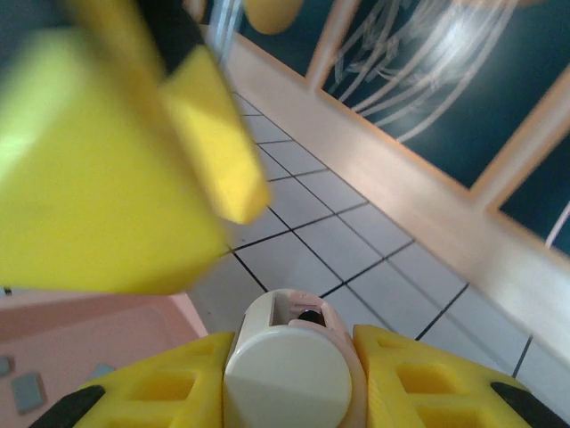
**Depth of the point at (553, 39) from the viewer?
A: 16.0 inches
B: 1.9 inches
C: 3.9 inches
D: 7.9 inches**
A

**What is the distance between the point at (186, 45) and the point at (202, 305), measured point to point?
A: 46.2 inches
B: 10.2 inches
C: 21.8 inches**
B

**Which is nearest the camera out of the point at (186, 45) and the point at (416, 80)?
A: the point at (186, 45)
B: the point at (416, 80)**
A

**Which is the closer of the two, the point at (202, 305) or the point at (332, 211)?
A: the point at (202, 305)
B: the point at (332, 211)**
A

**Compute the depth difference, the point at (263, 119) minus the point at (158, 326).
A: 7.7 inches
B: 16.7 inches**
B

**Let me check the distance from the point at (332, 211) to the point at (158, 326).
A: 12.6 inches
B: 20.9 inches
C: 34.5 inches
D: 7.6 inches**
A

**Please give distance of the point at (416, 80) from the point at (263, 119).
A: 12.4 inches
B: 18.2 inches**
A

